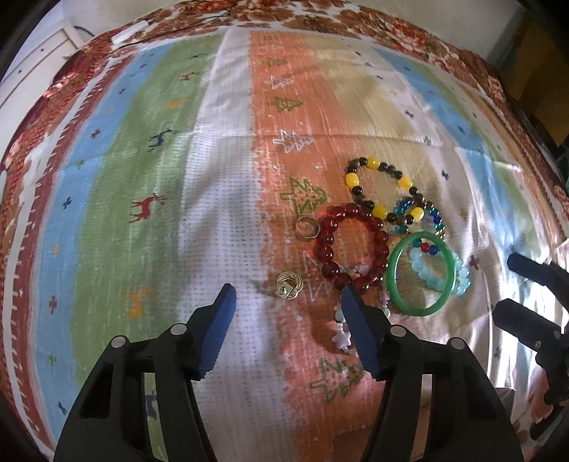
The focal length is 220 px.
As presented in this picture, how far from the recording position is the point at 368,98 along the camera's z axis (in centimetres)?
25.9

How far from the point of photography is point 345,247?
17.2 cm

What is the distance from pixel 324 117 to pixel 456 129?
10.60 inches

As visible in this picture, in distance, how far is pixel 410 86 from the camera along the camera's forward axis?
1.012ft

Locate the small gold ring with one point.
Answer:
(290,287)

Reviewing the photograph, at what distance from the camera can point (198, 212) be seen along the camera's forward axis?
0.164 m

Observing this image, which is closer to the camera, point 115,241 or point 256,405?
point 256,405

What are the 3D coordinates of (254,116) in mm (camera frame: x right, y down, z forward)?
(-38, -133, 219)

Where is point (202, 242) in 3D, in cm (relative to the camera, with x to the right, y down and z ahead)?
(-6.5, 0.6, 15.6)

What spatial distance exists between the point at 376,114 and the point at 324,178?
146 millimetres

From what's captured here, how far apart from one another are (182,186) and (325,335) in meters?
0.166

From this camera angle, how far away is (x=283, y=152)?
20.2 centimetres

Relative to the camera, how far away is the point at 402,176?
19.9cm

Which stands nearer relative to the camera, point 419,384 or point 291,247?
point 419,384

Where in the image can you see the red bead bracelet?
(350,245)

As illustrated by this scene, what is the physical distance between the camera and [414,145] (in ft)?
0.754

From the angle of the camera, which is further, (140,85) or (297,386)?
(140,85)

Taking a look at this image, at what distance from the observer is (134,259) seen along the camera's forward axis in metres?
0.143

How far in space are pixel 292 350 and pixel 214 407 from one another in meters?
0.071
